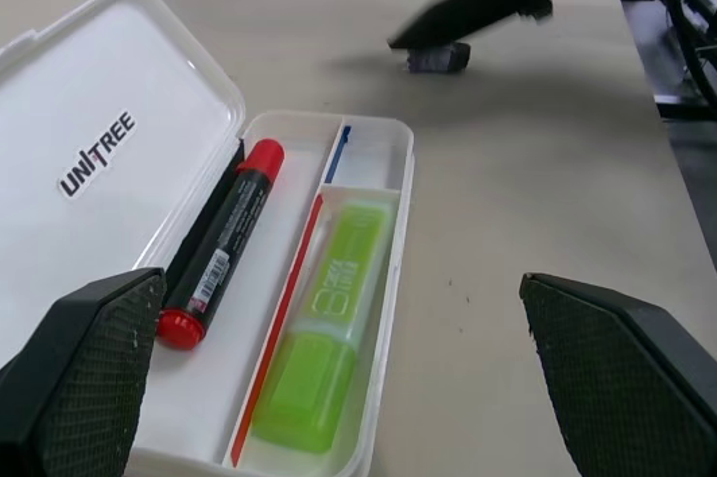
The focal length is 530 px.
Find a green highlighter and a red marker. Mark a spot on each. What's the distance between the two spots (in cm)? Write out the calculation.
Green highlighter: pixel (299, 407), depth: about 16.8 cm
Red marker: pixel (192, 306), depth: about 19.3 cm
Offset in the image plane: about 4.9 cm
Depth offset = 19.3 - 16.8 = 2.5 cm
Straight-line distance = sqrt(offset in the image plane^2 + depth offset^2) = sqrt(4.9^2 + 2.5^2) = 5.5 cm
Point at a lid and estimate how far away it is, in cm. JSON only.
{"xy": [62, 171], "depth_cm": 19.2}
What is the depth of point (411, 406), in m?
0.18
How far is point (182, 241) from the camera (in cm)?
21.8
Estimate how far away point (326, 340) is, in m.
0.18
